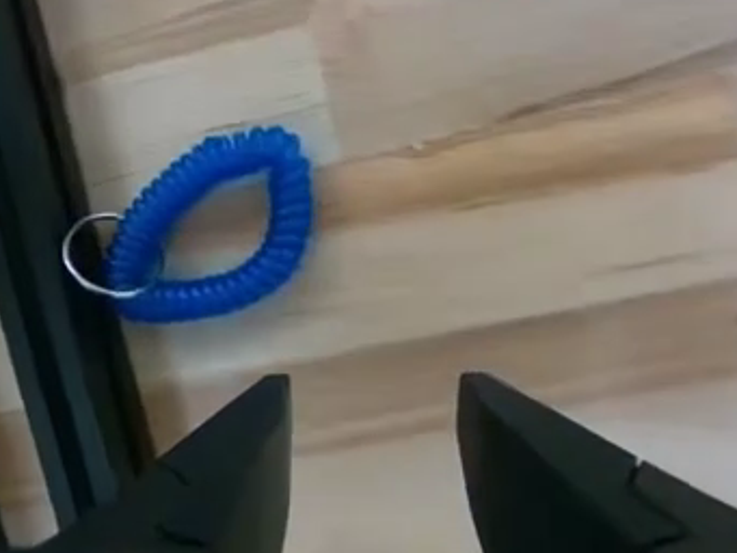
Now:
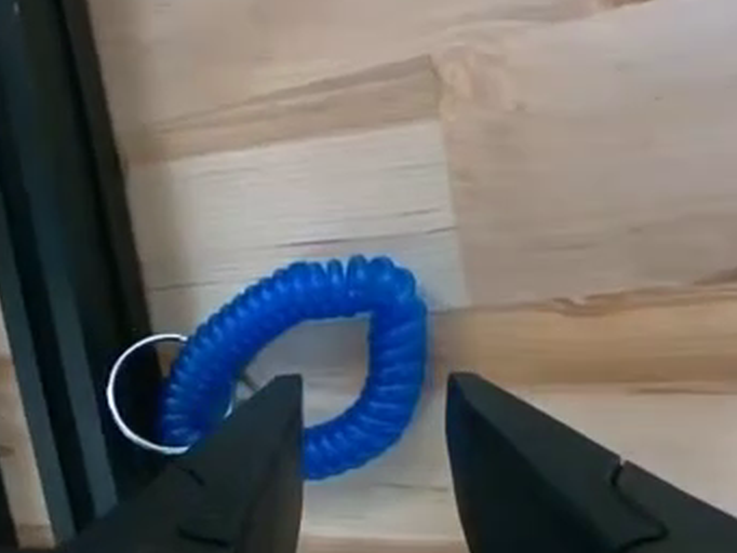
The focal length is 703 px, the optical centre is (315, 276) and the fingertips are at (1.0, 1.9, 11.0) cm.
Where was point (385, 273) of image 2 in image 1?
[278, 139]
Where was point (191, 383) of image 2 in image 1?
[130, 244]
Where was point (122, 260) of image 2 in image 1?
[66, 162]
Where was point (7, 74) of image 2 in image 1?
out of view
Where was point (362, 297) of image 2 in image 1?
[261, 156]
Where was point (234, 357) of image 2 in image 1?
[165, 217]
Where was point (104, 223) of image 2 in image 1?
[51, 132]
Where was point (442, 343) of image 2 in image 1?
[324, 193]
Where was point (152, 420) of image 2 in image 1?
[101, 278]
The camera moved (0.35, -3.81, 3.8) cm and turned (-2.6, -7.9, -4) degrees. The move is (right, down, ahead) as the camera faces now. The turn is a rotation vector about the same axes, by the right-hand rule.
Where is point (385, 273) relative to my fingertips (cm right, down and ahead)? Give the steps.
In image 1: (278, 139)
Lens distortion: small
Without the rotation = (278, 139) rotated by (2.6, 7.9, 4) degrees = (386, 106)
Parallax in y = 106 - 273 = -167 px
Pixels from centre = 106 - 276 = -170 px
Depth = (focal length * move down - pixels from centre * move ahead) / parallax = (703 * (-3.81) - (-170) * 3.8) / (-167) = (-2678.43 - (-646)) / (-167) = -2032.43 / (-167) = 12.2 cm
Right of the camera = (x - centre x) * depth / focal length = (385 - 315) * 12.2 / 703 = 1.2 cm
Down from the camera = (y - centre y) * depth / focal length = (273 - 276) * 12.2 / 703 = -0.1 cm
Offset = (right, down, depth) - fingertips = (1.2, -0.1, 12.2) - (1.0, 1.9, 11.0) = (0.2, -2.0, 1.2) cm
Between the fingers? no
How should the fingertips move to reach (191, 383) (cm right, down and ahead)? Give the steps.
In image 1: (130, 244)
Lens distortion: small
Without the rotation = (130, 244) rotated by (2.6, 7.9, 4) degrees = (234, 204)
Parallax in y = 204 - 383 = -179 px
Pixels from centre = 204 - 276 = -72 px
Depth = (focal length * move down - pixels from centre * move ahead) / parallax = (703 * (-3.81) - (-72) * 3.8) / (-179) = (-2678.43 - (-273.6)) / (-179) = -2404.83 / (-179) = 13.4 cm
Right of the camera = (x - centre x) * depth / focal length = (191 - 315) * 13.4 / 703 = -2.4 cm
Down from the camera = (y - centre y) * depth / focal length = (383 - 276) * 13.4 / 703 = 2.0 cm
Offset = (right, down, depth) - fingertips = (-2.4, 2.0, 13.4) - (1.0, 1.9, 11.0) = (-3.4, 0.1, 2.4) cm
Between the fingers? no
